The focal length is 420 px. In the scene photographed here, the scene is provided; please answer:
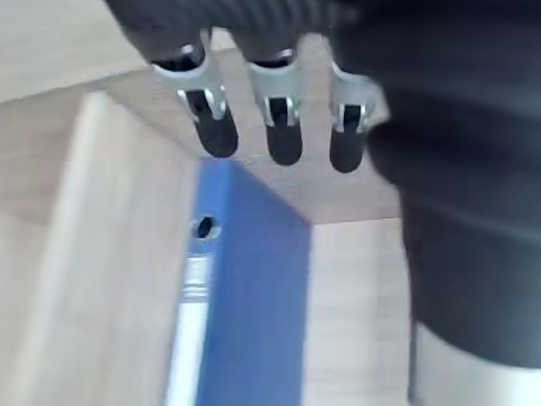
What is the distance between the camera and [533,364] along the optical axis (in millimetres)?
74

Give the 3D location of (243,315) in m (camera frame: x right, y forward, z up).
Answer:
(-0.027, 0.428, -0.112)

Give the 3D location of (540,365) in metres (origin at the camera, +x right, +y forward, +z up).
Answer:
(0.052, 0.073, -0.032)

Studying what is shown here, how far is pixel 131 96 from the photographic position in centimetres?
35.1

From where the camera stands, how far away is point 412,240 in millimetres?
81

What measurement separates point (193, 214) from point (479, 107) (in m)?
0.365

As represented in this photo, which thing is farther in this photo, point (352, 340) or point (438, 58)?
point (352, 340)

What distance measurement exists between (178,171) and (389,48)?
348mm

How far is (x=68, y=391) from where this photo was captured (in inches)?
11.35

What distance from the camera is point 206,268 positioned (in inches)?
15.70

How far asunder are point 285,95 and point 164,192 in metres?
0.237

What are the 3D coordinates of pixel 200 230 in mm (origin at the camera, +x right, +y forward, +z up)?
(-63, 412, -26)

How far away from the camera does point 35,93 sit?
0.383 meters

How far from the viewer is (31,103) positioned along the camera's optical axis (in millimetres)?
396

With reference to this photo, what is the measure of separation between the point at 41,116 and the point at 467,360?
16.42 inches

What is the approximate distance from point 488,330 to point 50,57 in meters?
0.348

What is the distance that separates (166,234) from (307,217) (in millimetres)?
250

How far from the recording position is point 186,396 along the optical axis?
362 mm

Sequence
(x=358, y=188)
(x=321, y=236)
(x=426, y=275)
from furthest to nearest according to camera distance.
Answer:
(x=321, y=236)
(x=358, y=188)
(x=426, y=275)

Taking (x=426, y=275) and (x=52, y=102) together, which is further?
(x=52, y=102)

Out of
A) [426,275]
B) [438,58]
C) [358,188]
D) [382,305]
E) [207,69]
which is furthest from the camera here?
[382,305]

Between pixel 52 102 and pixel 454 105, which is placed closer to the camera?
pixel 454 105

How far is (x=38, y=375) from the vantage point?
0.898 ft
